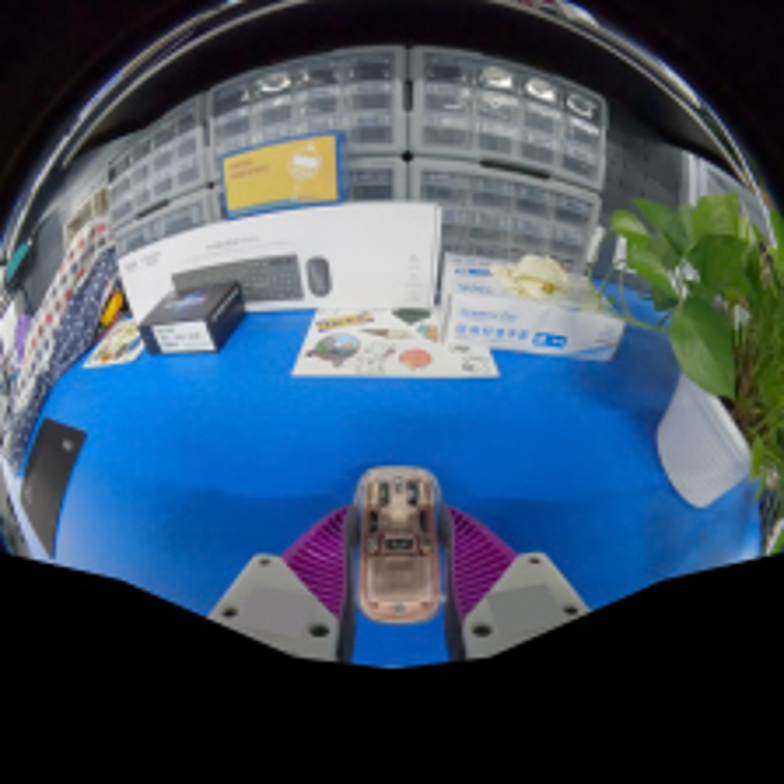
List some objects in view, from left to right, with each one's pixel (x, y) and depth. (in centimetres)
1. small black box: [197, 320], 30.5 cm
2. yellow box: [309, 169], 26.5 cm
3. sticker sheet: [341, 344], 34.1 cm
4. white keyboard box: [348, 253], 34.1 cm
5. clear plastic drawer cabinet: [365, 176], 32.4 cm
6. clear plastic drawer cabinet: [495, 215], 35.2 cm

